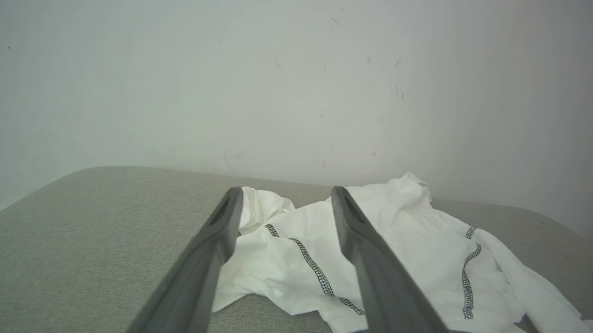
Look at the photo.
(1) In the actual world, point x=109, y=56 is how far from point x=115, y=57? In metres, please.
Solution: 0.014 m
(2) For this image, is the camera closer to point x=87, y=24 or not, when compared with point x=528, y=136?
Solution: yes
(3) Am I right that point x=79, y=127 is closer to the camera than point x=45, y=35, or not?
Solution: no
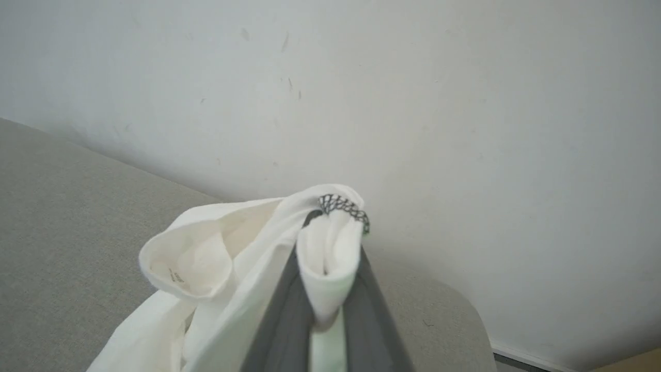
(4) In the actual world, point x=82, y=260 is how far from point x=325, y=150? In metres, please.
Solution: 0.363 m
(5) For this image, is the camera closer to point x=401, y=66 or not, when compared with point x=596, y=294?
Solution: yes
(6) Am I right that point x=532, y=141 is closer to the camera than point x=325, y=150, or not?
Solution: yes
